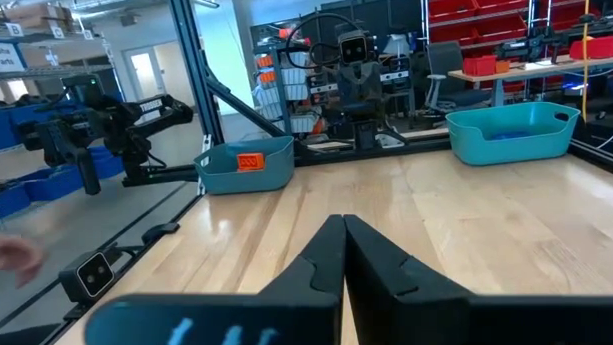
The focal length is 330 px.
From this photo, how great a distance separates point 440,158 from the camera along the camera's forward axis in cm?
65.4

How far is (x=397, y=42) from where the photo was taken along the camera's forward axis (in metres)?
3.703

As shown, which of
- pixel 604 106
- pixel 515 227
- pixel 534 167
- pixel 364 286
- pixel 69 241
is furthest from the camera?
pixel 604 106

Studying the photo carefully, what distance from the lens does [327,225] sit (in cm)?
9.4

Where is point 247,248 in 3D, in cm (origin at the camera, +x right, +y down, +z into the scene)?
(-8.2, 10.5, 45.0)

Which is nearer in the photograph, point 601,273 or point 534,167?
point 601,273

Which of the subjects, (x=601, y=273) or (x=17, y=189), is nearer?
(x=601, y=273)

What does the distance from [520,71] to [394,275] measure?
2610 mm

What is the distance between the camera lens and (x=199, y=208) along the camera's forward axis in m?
0.612

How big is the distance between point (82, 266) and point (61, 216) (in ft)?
10.973

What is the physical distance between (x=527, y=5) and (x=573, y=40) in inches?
55.21

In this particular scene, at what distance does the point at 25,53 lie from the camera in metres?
3.029

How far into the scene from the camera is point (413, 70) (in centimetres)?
367.1

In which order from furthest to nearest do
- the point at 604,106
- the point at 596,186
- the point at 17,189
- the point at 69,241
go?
the point at 604,106 → the point at 17,189 → the point at 69,241 → the point at 596,186

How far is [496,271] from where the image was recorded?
32.5 centimetres

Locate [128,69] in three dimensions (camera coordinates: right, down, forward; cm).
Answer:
(-226.9, -131.3, 413.1)

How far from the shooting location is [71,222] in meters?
2.834

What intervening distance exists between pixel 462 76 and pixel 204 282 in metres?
2.520

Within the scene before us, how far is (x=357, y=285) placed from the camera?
3.28 inches

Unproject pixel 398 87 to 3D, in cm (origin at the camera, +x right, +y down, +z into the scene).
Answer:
(109.8, -101.2, 383.9)

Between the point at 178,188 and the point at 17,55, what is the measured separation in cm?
332.0

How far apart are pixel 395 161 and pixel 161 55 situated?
435.3 cm

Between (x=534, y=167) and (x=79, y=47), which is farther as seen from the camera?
(x=79, y=47)
